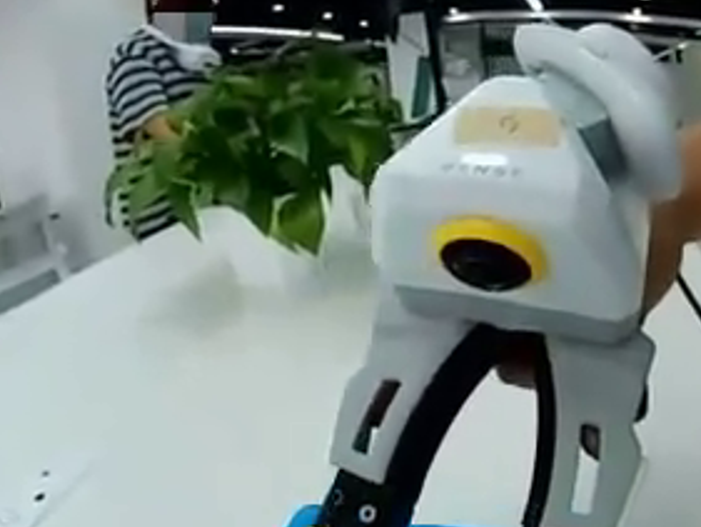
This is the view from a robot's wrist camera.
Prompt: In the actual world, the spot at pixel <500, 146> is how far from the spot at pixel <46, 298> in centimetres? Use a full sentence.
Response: The 3D distance between the spot at pixel <500, 146> and the spot at pixel <46, 298> comes to 103.5 cm.

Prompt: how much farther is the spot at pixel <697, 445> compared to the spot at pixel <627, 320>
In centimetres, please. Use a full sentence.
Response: The difference in camera distance, the spot at pixel <697, 445> minus the spot at pixel <627, 320>, is 17.9 cm.

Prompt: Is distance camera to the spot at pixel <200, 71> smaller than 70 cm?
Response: no

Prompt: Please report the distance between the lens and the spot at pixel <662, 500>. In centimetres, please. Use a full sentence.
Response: The spot at pixel <662, 500> has a depth from the camera of 26.8 cm.

